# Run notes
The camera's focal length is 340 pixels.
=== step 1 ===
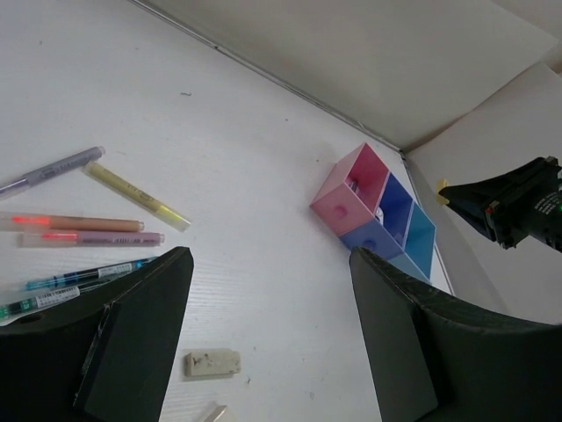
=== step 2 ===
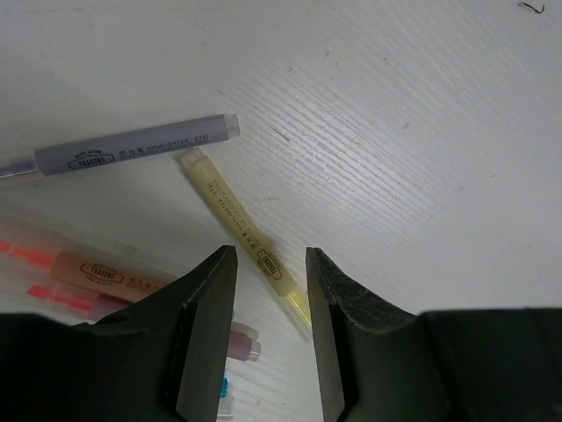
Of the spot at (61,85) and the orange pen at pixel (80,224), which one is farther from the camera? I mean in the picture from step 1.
the spot at (61,85)
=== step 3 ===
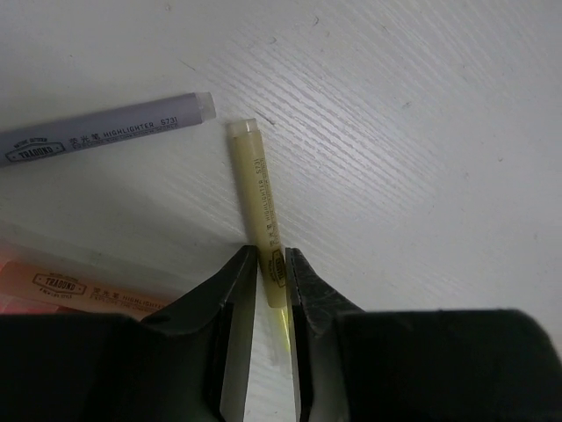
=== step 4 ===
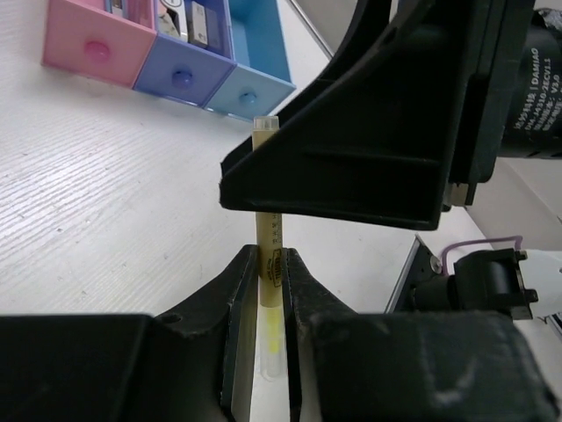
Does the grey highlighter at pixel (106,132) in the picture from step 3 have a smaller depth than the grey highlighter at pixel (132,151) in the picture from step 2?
yes
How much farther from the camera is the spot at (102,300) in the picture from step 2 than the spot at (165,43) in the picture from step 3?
2.5 cm
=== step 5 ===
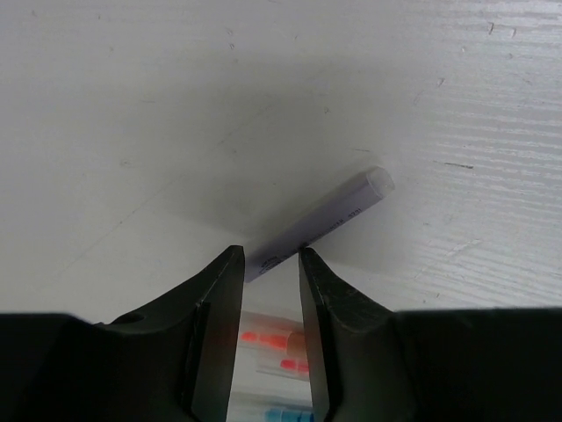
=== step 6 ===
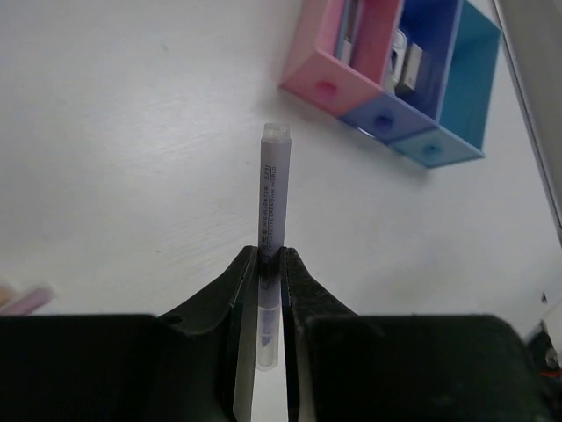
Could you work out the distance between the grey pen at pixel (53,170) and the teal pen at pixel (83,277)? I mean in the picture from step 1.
10.5 cm
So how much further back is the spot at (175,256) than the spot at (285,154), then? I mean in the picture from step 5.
4.1 cm
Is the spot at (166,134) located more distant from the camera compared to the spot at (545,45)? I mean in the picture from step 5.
yes
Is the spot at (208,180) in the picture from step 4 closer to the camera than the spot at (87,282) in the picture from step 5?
no
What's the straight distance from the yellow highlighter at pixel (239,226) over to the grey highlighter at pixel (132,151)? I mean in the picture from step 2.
5.6 cm
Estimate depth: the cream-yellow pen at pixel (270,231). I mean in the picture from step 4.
14.1 cm
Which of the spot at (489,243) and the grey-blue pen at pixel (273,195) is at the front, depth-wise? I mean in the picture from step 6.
the grey-blue pen at pixel (273,195)
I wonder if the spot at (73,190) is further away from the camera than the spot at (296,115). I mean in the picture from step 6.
no
